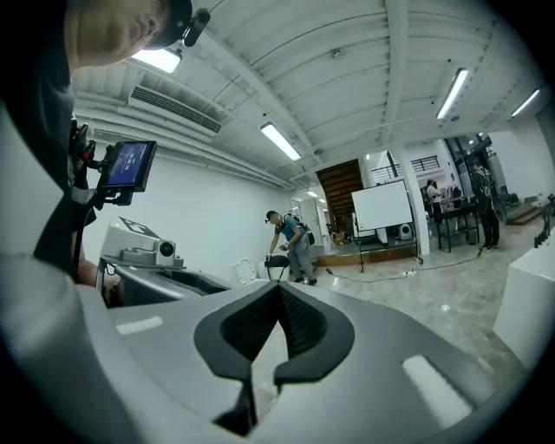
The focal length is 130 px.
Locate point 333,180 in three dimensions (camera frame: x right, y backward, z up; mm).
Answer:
(1750, -3928, 1174)

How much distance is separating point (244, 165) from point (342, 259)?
121.04 inches

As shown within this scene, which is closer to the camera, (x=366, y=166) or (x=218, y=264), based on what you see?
(x=218, y=264)

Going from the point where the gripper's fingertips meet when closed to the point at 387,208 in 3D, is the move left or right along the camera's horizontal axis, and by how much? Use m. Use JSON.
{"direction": "right", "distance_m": 2.258}

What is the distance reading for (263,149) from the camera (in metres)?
2.55

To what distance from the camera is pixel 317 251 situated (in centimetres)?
380.8

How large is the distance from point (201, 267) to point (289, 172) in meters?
3.26

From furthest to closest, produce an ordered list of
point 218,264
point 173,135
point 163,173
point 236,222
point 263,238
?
1. point 263,238
2. point 236,222
3. point 218,264
4. point 163,173
5. point 173,135

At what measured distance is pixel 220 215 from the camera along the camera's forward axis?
2.27 m

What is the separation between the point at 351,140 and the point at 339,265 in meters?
3.04

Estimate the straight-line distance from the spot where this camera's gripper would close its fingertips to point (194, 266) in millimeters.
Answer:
2134

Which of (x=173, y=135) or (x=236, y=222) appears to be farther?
(x=236, y=222)

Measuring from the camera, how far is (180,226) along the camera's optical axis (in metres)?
1.65

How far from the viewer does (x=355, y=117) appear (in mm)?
1848

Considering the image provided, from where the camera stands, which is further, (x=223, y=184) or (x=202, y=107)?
(x=223, y=184)

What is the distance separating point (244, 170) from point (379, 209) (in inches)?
114.17

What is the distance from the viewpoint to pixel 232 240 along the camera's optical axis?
2.40m

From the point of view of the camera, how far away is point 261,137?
85.95 inches

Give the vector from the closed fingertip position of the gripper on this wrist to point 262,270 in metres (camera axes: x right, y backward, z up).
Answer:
(-0.314, -2.351, -1.001)

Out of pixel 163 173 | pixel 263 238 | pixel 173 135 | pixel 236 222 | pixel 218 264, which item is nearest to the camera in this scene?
pixel 173 135

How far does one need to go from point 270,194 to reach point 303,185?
55.14 inches

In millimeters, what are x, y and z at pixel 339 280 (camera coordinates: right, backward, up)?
(1156, -2220, -1200)

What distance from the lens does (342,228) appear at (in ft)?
17.10

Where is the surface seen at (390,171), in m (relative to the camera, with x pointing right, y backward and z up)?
(7.328, -6.770, 3.027)

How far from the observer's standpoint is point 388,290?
4.666 feet

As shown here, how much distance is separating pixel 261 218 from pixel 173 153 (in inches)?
90.21

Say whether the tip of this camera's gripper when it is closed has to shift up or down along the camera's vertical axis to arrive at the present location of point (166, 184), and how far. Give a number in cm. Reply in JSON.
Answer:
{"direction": "up", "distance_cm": 53.5}
